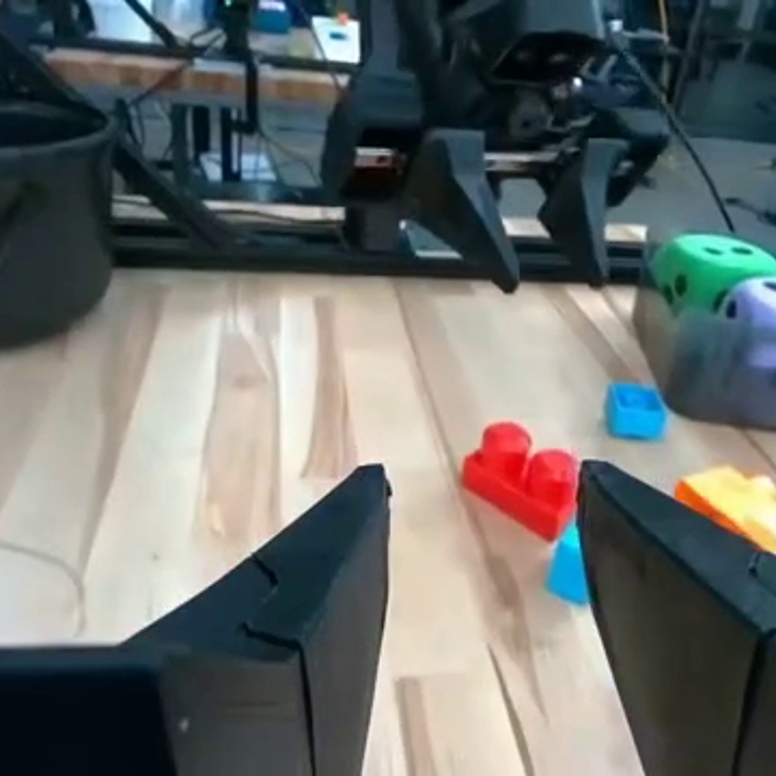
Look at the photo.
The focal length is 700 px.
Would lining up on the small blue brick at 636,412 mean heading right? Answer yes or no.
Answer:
yes
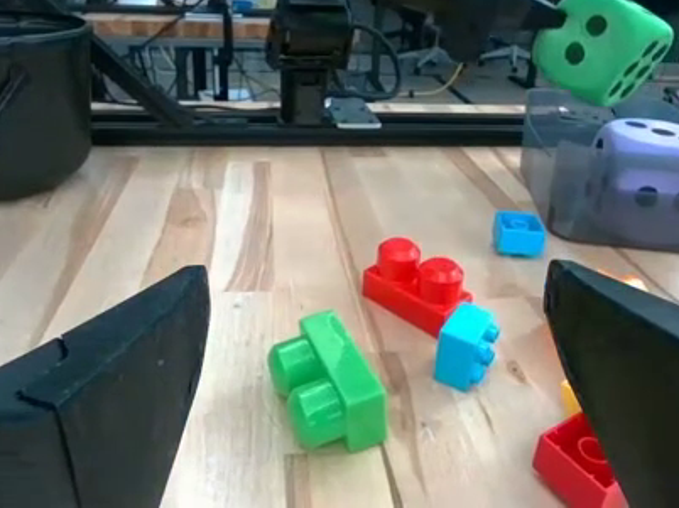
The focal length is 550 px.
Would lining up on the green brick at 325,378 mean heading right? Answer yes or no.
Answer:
no
